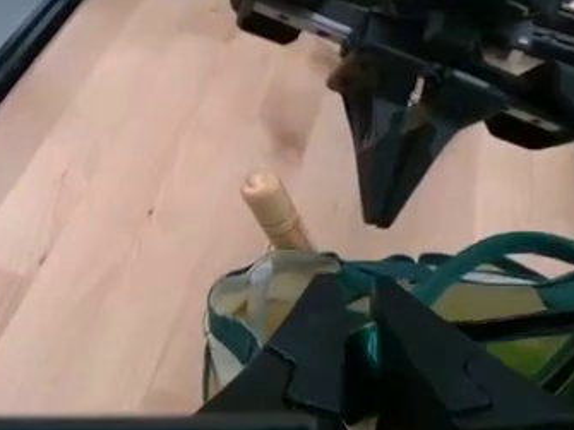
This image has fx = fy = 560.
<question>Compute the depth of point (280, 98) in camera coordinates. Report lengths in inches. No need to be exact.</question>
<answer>19in.</answer>
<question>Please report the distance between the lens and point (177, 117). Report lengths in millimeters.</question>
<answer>444mm.</answer>
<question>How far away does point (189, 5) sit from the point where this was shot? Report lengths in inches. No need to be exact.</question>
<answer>20in.</answer>
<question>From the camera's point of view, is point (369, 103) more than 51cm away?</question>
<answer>No.</answer>
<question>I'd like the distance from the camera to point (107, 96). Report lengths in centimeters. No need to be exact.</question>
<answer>45cm.</answer>
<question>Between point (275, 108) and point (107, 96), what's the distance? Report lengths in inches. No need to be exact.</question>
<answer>5in.</answer>
